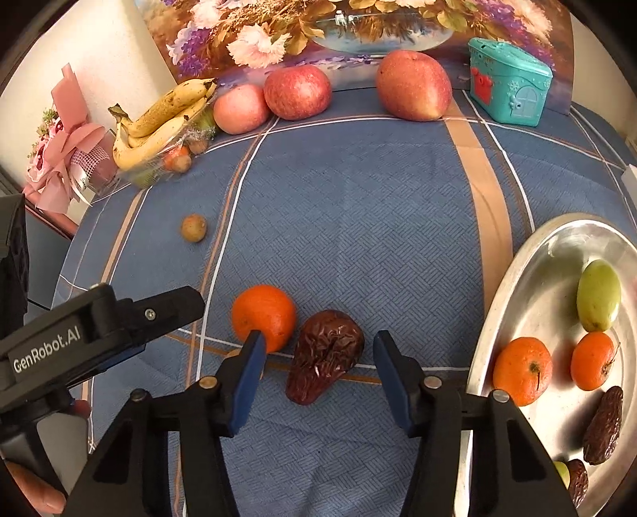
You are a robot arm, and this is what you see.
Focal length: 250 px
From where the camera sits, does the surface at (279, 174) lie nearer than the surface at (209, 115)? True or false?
true
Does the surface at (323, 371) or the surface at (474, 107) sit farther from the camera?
the surface at (474, 107)
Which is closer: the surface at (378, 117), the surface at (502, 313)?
the surface at (502, 313)
